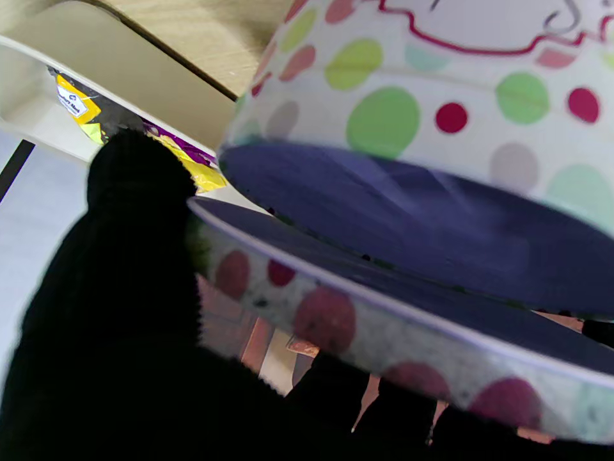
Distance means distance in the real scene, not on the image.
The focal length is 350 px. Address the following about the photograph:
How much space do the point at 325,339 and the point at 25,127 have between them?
43.1cm

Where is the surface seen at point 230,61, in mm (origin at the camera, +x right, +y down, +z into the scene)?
(-38, -85, 182)

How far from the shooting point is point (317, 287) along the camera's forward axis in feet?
0.198

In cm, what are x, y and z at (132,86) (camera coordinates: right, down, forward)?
(-8.2, -6.8, 17.7)

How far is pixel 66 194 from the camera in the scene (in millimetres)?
970

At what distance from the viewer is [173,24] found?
170 mm

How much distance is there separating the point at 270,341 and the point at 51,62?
0.823m

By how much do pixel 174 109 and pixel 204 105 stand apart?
0.061 ft

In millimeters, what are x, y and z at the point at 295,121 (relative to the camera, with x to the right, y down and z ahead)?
(-2, -20, 66)

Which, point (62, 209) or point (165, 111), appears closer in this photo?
point (165, 111)

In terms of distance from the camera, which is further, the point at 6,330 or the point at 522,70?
the point at 6,330

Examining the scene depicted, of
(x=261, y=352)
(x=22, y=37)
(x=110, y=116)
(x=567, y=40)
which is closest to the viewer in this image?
(x=567, y=40)

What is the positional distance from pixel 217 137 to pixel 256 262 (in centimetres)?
15.3

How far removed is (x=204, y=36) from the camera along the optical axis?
0.170 m

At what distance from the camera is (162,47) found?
0.197 meters

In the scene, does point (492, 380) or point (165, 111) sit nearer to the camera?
point (492, 380)

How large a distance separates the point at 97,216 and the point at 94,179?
0.052 feet

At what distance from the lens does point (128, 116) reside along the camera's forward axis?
0.260 metres

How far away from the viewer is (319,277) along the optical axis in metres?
0.060

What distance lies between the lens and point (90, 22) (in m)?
0.174

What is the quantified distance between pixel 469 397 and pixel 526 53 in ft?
0.185

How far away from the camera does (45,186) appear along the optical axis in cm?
94.2

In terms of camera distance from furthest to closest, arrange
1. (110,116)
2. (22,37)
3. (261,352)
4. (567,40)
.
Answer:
1. (261,352)
2. (110,116)
3. (22,37)
4. (567,40)
